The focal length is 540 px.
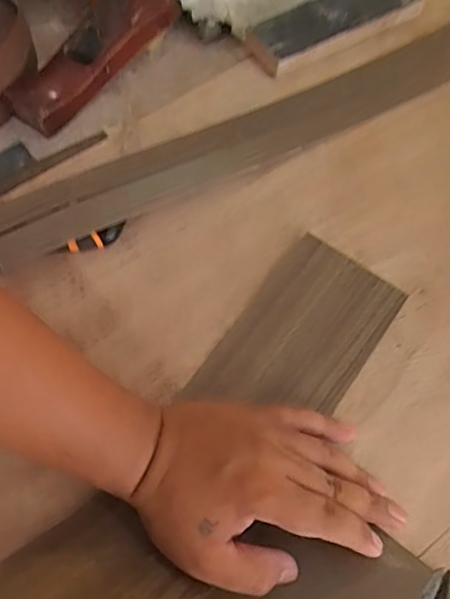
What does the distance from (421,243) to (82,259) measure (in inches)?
10.47

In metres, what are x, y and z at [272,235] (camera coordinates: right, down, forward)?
(0.038, -0.051, 0.437)

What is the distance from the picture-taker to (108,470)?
0.979 feet

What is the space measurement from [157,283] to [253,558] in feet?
0.68

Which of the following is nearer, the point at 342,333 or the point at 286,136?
the point at 342,333

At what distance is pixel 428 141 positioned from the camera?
18.73 inches

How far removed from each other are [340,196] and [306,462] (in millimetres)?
231

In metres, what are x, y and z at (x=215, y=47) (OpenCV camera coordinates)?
(-0.009, -0.252, 0.540)

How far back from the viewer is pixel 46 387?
0.913ft

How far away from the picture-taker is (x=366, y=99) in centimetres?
50.3

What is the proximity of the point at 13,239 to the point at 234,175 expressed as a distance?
7.22 inches

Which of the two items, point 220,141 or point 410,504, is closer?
point 410,504

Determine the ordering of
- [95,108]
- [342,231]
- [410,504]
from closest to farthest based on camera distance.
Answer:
[410,504] → [342,231] → [95,108]

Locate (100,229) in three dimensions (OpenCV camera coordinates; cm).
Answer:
(-9.6, -5.4, 41.3)

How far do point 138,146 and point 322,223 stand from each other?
17.1 cm

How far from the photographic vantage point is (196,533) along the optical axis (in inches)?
11.20

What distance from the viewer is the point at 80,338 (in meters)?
0.40

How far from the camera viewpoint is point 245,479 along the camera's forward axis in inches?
11.15

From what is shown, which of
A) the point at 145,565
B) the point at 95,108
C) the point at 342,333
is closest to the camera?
the point at 145,565

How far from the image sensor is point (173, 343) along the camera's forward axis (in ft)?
1.31

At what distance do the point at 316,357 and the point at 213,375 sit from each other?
7.3 cm

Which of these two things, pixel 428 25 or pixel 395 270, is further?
pixel 428 25

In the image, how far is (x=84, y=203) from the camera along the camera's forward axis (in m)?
0.42
